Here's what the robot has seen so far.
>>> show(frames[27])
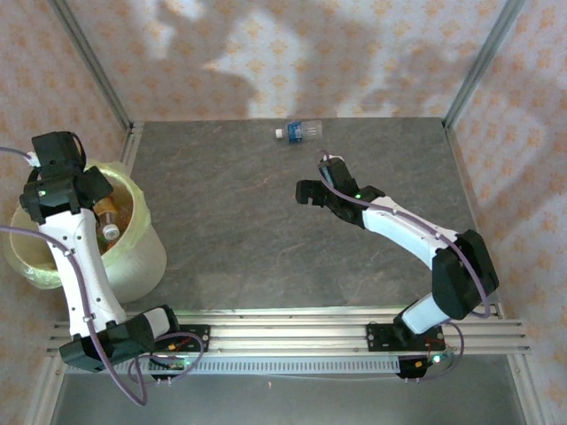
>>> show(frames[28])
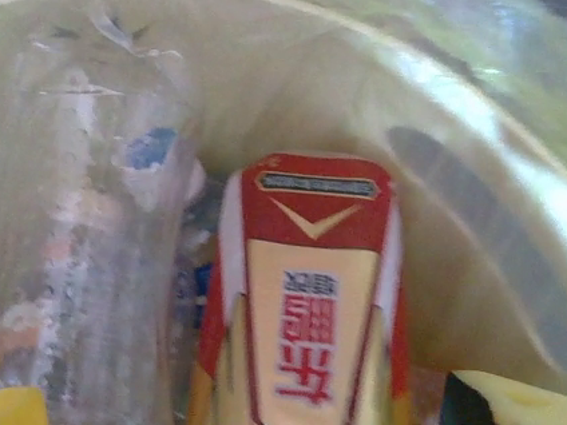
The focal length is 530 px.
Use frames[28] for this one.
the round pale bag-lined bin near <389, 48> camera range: 13.3 cm
